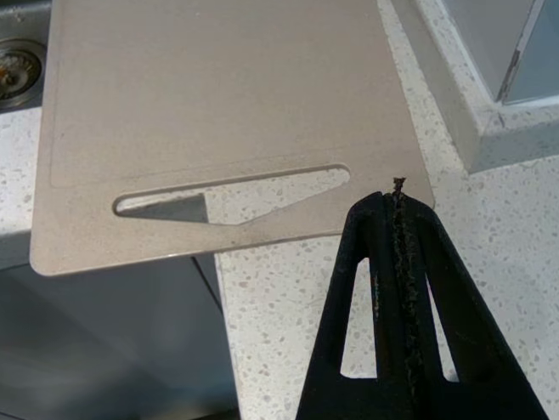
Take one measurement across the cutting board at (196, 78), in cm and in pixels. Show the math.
Actual span ~ 23.5 cm
Edge pixels: (44, 101), (390, 51)
Apparent span = sqrt((390 - 44)**2 + (101 - 51)**2) = 350 px
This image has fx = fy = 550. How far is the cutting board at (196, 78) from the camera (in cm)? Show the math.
Depth = focal length * actual span / apparent span = 550 * 23.5 / 350 = 36.9 cm
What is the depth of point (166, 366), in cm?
62.0
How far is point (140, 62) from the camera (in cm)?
38.0
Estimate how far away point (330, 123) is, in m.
0.346
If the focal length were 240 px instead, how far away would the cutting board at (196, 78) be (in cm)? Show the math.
Depth = focal length * actual span / apparent span = 240 * 23.5 / 350 = 16.1 cm
